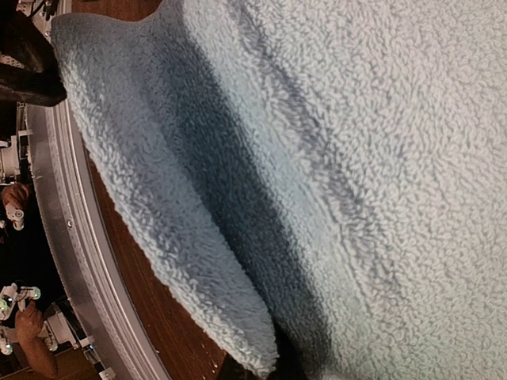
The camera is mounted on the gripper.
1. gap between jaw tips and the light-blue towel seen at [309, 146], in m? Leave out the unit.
0.071
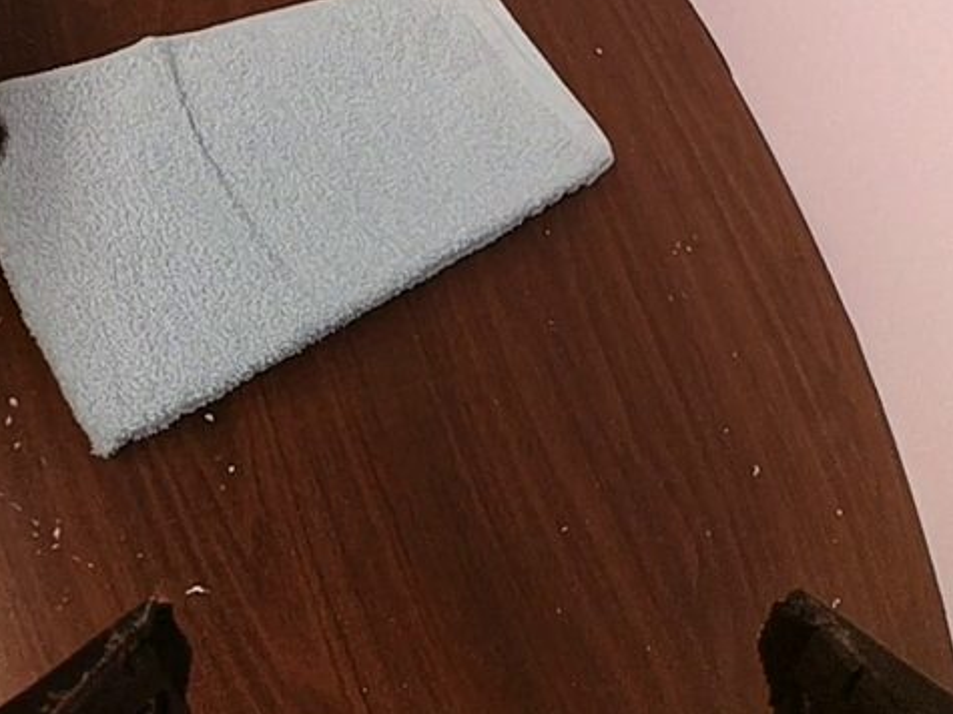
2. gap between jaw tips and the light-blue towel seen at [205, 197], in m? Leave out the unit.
0.226
